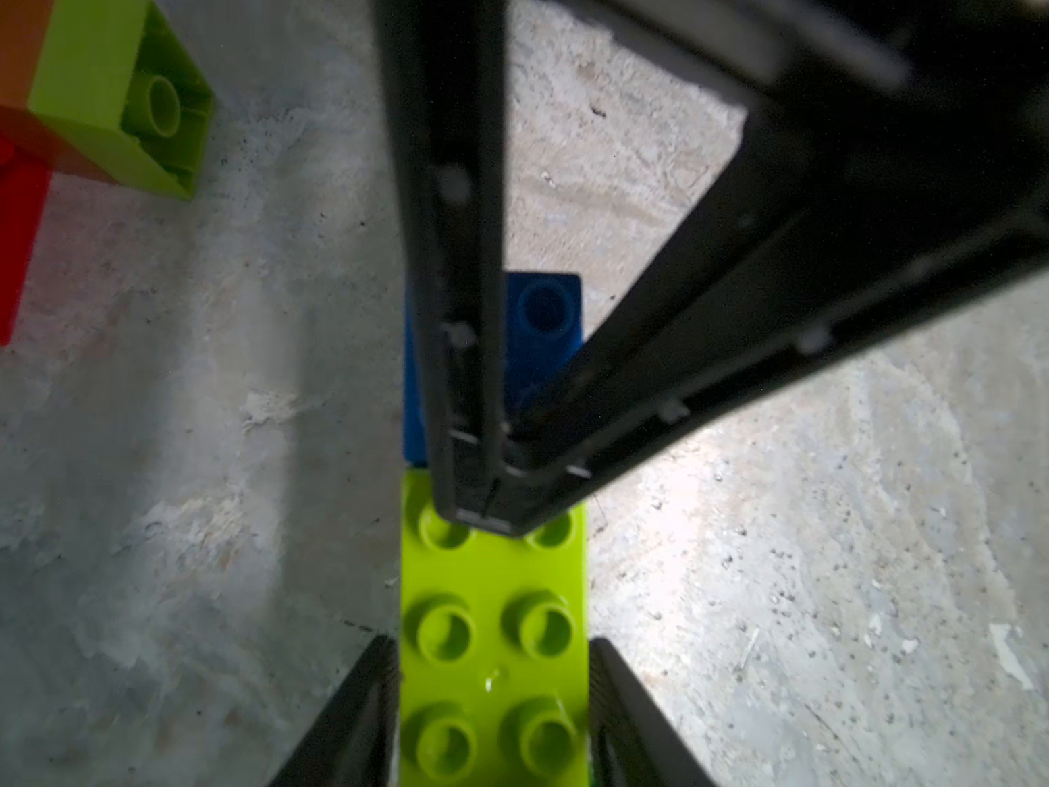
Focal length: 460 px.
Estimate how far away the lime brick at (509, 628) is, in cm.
7.9
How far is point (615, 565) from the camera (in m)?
0.136
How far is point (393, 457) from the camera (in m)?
0.132
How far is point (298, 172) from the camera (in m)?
0.135
